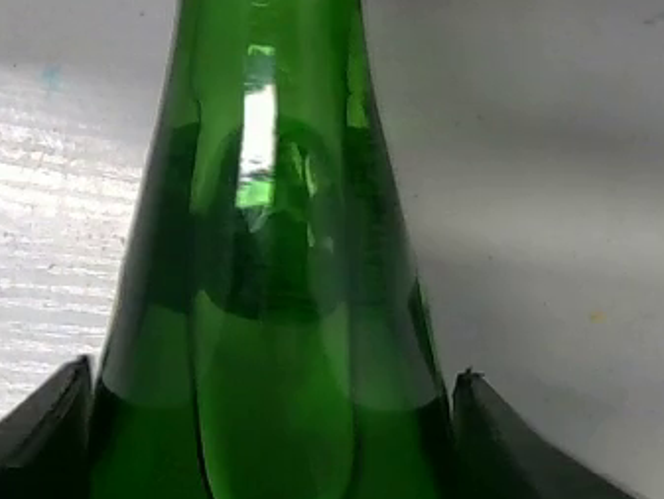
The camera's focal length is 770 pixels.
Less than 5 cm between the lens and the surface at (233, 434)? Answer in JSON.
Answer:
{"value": false}
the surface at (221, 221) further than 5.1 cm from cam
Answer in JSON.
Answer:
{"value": true}
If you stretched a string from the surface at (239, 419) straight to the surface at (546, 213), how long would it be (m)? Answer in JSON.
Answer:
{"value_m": 0.112}
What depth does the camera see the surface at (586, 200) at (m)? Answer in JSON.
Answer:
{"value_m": 0.189}
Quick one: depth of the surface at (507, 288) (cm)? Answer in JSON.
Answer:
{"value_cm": 18.8}
